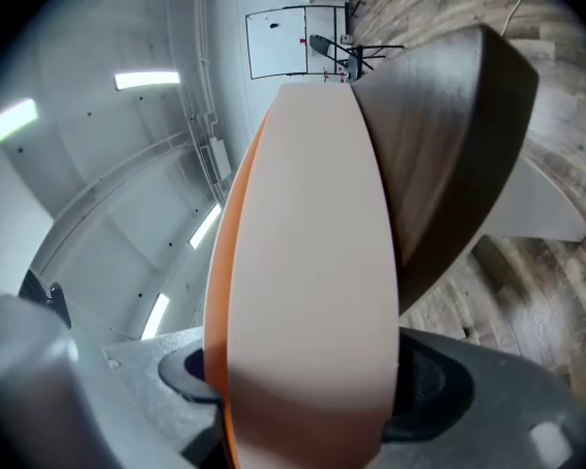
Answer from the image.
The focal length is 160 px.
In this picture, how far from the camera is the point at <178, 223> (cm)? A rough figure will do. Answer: Around 289 cm
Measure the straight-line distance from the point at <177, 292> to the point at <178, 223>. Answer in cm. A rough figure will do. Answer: Around 137 cm
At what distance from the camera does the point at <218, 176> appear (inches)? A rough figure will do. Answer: Around 134 in
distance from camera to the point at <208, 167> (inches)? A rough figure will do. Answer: Around 127 in
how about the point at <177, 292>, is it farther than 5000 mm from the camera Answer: No
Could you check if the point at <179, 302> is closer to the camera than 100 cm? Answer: No
